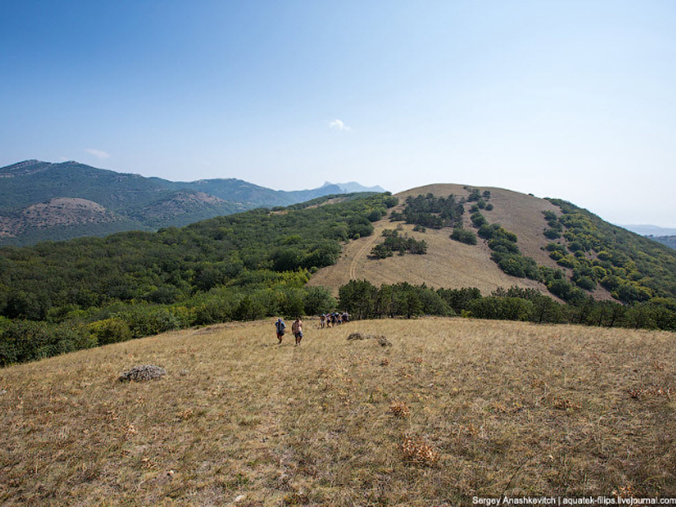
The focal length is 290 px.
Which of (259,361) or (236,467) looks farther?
(259,361)

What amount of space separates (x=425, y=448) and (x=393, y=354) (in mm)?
8991

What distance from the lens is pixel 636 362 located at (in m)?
13.9

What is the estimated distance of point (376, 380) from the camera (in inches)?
500

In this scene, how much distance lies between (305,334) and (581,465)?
19666 mm

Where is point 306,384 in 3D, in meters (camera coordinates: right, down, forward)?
(-1.40, 5.77, 12.49)

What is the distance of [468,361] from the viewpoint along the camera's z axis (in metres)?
14.9

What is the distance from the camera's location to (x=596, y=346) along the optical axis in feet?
57.8

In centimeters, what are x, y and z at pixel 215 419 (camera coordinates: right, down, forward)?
(-421, 573, 961)

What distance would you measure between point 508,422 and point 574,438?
153 centimetres

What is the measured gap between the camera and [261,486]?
21.9 ft

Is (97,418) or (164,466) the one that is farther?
(97,418)

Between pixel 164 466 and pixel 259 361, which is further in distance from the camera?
pixel 259 361

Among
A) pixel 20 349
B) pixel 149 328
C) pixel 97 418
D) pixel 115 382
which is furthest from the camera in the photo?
pixel 149 328

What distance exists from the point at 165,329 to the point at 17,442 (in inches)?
1274

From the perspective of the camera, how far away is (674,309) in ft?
213

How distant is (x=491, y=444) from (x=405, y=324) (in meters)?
23.4

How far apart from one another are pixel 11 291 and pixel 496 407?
104187mm

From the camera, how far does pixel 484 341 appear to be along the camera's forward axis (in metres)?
19.6

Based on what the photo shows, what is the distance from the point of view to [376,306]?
46.0m

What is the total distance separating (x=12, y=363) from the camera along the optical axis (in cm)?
2083

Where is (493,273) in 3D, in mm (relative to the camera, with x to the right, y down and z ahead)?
(42511, 6081, 81627)

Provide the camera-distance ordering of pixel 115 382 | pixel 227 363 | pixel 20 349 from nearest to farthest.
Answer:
pixel 115 382 < pixel 227 363 < pixel 20 349
